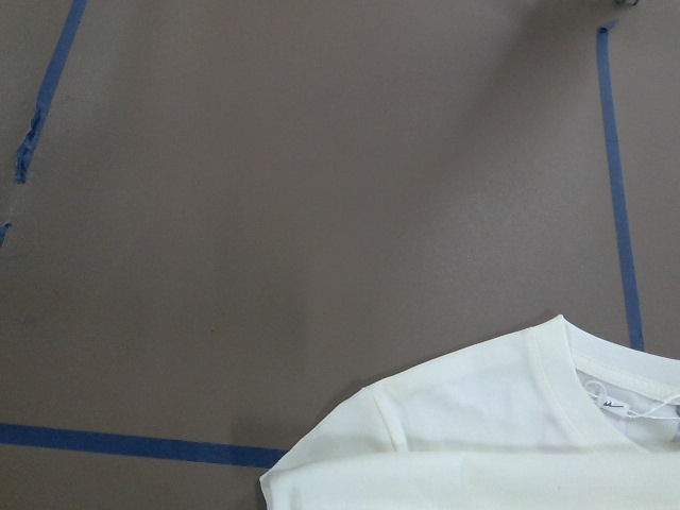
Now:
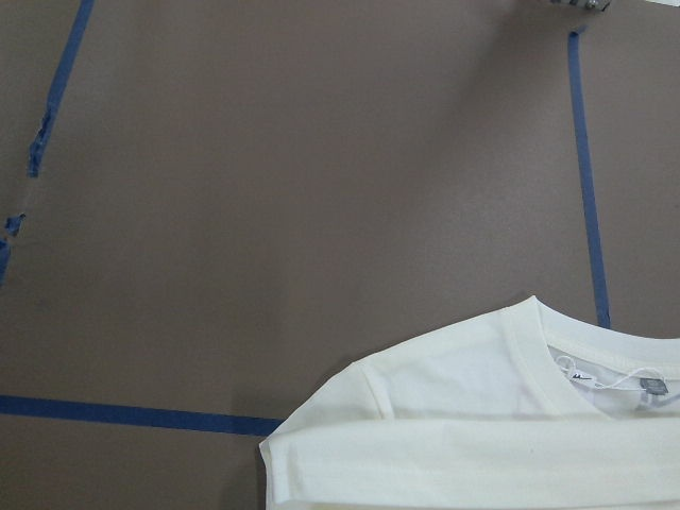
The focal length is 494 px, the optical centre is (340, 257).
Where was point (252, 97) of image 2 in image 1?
[256, 97]
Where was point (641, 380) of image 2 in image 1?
[677, 408]
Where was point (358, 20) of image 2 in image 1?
[371, 14]
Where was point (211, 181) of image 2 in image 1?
[212, 187]
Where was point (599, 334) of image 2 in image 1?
[632, 356]
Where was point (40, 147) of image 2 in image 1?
[29, 150]
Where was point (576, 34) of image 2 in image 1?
[605, 30]
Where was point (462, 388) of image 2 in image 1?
[483, 416]
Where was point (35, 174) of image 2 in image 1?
[22, 180]
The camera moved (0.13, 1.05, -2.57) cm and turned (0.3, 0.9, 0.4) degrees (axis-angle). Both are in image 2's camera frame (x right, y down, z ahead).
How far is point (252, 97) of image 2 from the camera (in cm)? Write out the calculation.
Match in image 1: (256, 97)
Lens distortion: small
Without the rotation = (256, 97) rotated by (-0.3, -0.9, -0.4) degrees = (247, 100)
Parallax in x = 247 - 252 = -5 px, too small to triangulate
Depth ≈ 36.9 cm
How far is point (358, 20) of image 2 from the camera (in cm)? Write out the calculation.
Match in image 1: (371, 14)
Lens distortion: small
Without the rotation = (371, 14) rotated by (-0.3, -0.9, -0.4) degrees = (361, 17)
Parallax in x = 361 - 358 = 3 px, too small to triangulate
Depth ≈ 40.7 cm
